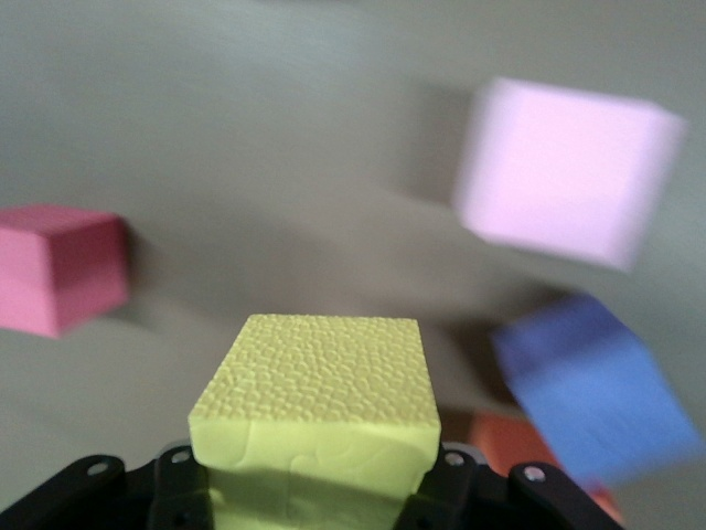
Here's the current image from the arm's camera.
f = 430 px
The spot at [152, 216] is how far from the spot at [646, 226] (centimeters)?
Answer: 28.7 centimeters.
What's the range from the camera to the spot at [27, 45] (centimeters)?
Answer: 25.0 centimeters.
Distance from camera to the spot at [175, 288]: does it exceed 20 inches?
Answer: No.
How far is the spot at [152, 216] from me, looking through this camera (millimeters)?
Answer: 269 millimeters.
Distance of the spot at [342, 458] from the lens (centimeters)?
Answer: 10.4 centimeters.
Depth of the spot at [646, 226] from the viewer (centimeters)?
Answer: 22.7 centimeters.
